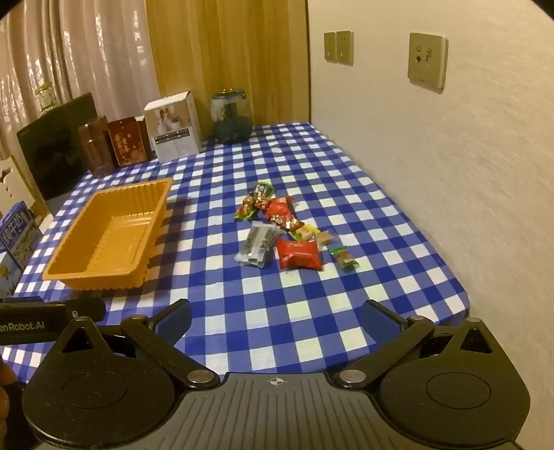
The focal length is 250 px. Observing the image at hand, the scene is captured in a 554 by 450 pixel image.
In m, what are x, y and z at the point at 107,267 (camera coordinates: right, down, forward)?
(-0.320, 0.052, 0.416)

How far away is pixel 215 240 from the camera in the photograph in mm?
448

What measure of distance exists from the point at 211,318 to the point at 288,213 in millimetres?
224

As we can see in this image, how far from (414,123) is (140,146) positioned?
0.77 metres

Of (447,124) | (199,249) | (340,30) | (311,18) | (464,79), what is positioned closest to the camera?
(464,79)

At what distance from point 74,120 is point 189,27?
1.983 feet

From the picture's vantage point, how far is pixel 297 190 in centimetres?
54.7

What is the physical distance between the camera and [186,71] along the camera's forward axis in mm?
674

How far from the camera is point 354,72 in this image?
50.3 cm

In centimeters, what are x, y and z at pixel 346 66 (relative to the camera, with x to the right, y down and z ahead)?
(17.8, -43.3, 52.6)

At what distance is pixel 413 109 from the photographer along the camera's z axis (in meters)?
0.36

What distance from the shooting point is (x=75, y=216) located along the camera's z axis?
55.4 centimetres

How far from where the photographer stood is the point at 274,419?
4.4 centimetres

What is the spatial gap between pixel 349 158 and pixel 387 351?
0.67 m

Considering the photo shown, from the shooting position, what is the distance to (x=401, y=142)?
422 millimetres

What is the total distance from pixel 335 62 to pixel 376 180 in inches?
14.08

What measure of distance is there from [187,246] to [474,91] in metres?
0.51

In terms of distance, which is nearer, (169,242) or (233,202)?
(169,242)

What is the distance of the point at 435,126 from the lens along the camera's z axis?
0.32 m

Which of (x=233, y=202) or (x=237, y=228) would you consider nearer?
(x=237, y=228)

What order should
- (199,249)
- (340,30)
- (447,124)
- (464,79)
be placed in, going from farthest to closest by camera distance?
(340,30), (199,249), (447,124), (464,79)

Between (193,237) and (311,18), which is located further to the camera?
(311,18)

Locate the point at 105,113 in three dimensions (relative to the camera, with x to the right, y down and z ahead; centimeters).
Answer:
(-117.4, -87.2, 134.2)
